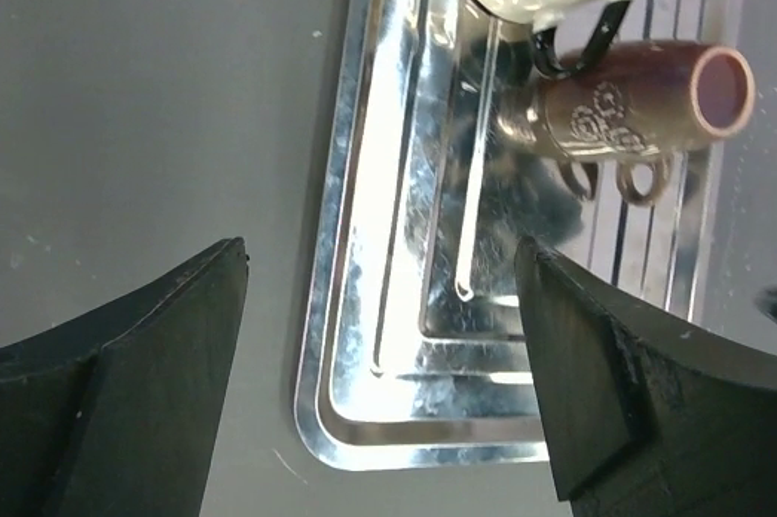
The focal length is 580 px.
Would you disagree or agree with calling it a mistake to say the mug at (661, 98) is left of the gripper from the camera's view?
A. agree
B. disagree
A.
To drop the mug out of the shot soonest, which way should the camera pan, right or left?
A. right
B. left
B.
